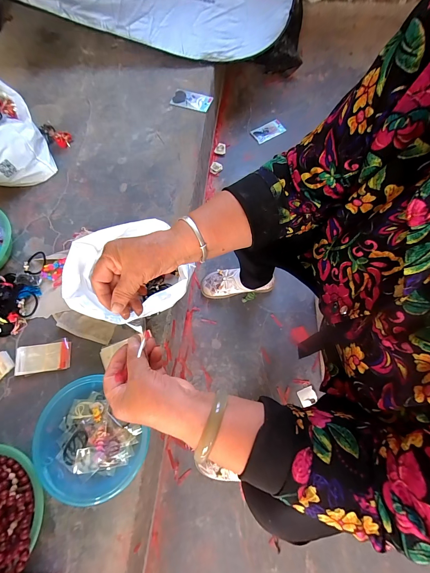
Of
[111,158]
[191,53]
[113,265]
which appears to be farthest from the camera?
[191,53]

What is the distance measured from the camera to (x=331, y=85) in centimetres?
113.5

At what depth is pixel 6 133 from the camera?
0.739 meters

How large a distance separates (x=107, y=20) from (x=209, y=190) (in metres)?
0.689

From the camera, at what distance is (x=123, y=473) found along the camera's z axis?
531mm

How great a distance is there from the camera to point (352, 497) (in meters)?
0.234

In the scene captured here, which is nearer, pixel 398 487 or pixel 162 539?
pixel 398 487

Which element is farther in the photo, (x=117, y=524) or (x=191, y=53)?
(x=191, y=53)

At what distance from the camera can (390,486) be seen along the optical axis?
0.719 feet

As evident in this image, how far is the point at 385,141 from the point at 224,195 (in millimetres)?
181

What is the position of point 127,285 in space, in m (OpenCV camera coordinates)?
(-0.102, -0.001, 0.300)

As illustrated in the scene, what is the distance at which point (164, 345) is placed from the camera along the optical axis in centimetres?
64.4

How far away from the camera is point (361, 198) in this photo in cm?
25.3

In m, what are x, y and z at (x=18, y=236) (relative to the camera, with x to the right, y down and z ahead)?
(-0.580, -0.146, 0.761)

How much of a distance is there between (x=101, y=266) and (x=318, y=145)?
27.9 cm

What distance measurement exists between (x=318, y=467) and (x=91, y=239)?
1.834 ft

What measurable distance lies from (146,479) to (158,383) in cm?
45.2

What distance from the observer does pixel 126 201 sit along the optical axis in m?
0.783

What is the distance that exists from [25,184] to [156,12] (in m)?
0.819

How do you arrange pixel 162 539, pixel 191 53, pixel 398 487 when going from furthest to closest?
pixel 191 53 > pixel 162 539 > pixel 398 487

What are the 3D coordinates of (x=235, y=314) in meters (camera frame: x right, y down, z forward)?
(0.066, 0.091, 0.849)

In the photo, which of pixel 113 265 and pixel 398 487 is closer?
pixel 398 487

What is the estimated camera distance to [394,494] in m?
0.214
